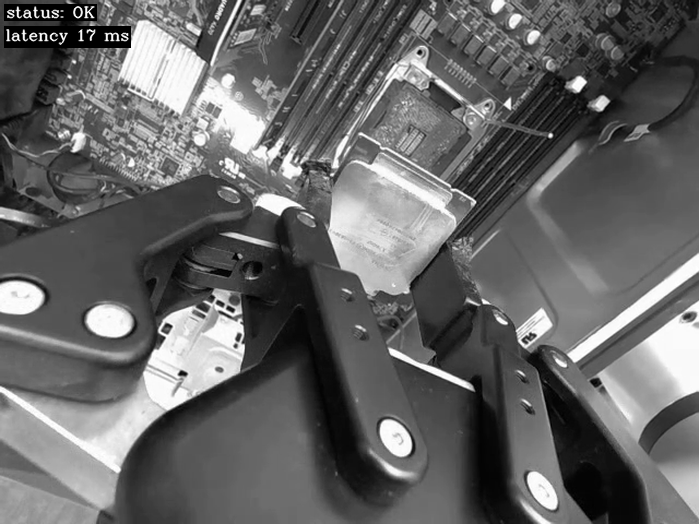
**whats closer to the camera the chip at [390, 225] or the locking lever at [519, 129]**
The chip.

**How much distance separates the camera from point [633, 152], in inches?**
9.6 in.

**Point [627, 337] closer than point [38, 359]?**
No.

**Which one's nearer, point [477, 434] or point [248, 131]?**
Point [477, 434].

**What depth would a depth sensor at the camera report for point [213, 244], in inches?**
3.8 in.

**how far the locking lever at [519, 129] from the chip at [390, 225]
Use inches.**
7.4 in.

